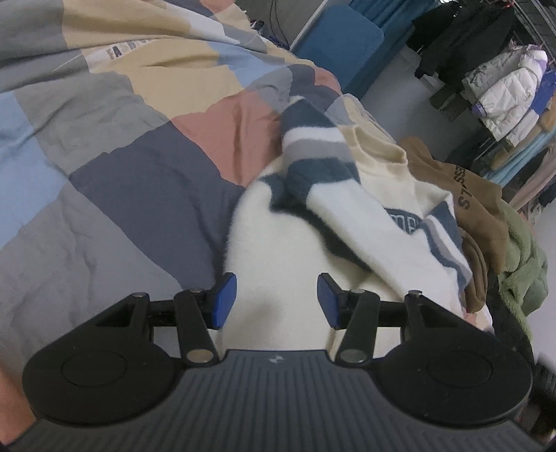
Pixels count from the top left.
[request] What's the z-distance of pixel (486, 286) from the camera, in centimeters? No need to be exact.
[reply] 48
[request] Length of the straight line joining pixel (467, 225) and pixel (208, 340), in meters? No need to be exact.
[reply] 0.71
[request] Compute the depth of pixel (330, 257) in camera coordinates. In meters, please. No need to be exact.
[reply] 0.30
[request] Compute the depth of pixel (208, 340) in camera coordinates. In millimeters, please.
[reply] 67
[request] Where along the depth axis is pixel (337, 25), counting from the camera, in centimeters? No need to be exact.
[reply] 118
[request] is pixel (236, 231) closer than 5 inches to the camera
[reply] no
